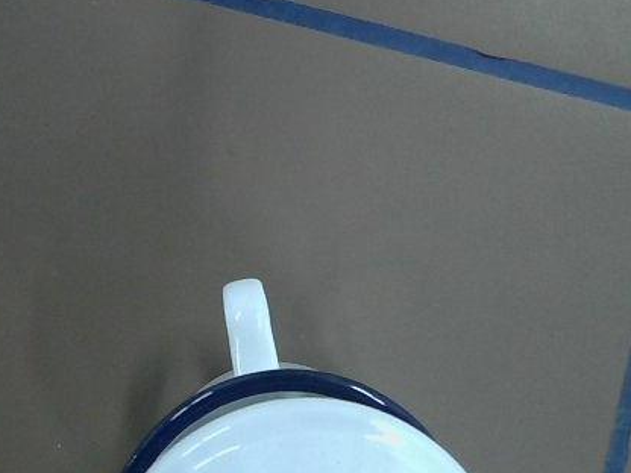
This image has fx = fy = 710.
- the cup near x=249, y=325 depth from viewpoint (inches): 9.1
